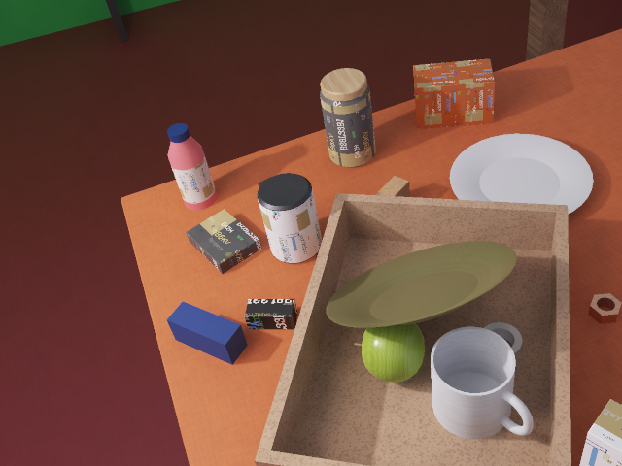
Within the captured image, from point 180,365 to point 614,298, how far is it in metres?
0.540

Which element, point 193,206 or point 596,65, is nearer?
point 193,206

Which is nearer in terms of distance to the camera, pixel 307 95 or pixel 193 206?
pixel 193 206

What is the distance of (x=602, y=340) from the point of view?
849 mm

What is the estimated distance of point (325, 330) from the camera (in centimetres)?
91.4

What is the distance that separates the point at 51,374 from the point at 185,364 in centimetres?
129.7

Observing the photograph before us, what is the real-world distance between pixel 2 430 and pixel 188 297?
1.232 metres

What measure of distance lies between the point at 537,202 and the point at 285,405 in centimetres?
48.8

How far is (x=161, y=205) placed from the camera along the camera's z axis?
44.90 inches

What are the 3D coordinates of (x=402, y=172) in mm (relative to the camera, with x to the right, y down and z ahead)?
(142, -94, 1114)

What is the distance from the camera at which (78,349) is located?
2099 millimetres

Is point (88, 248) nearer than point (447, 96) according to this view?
No

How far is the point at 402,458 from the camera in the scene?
2.546ft

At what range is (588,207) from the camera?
3.296 ft

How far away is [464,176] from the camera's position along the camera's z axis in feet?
3.508

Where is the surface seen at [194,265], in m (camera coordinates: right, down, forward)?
(-0.167, 0.047, 1.034)

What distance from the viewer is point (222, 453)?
32.07 inches

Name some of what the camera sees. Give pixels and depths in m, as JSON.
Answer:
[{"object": "mug", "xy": [475, 373], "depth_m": 0.834}, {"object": "bottle", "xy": [190, 169], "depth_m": 1.063}, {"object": "jar", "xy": [348, 116], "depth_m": 1.064}, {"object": "box", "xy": [224, 241], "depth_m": 1.030}]
